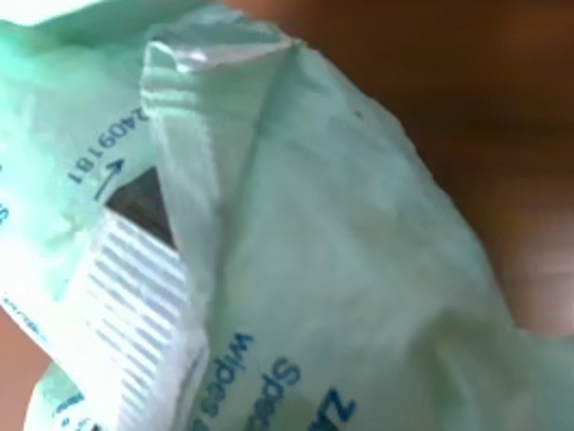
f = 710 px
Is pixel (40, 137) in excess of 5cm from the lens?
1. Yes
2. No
1
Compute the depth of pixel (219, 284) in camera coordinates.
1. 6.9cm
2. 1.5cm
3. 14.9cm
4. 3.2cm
1
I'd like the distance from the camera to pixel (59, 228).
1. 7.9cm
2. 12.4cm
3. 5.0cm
1
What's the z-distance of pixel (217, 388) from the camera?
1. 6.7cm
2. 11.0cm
1
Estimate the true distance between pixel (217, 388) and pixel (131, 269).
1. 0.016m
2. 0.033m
1
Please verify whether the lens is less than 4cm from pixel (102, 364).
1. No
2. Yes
1
